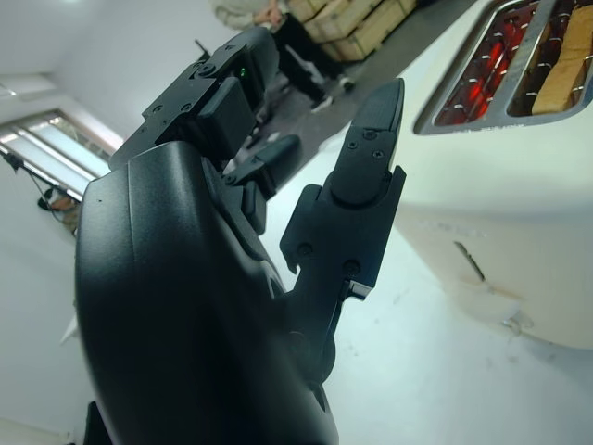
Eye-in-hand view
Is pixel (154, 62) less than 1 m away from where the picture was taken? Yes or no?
No
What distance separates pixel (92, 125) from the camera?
3.695 m
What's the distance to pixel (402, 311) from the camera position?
0.275 m
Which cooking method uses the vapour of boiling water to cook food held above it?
Steaming
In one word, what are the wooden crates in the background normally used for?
Storage
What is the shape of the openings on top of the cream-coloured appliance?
Long and rectangular
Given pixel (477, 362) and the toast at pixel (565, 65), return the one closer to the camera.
The toast at pixel (565, 65)
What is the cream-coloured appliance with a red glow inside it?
It is a toaster.
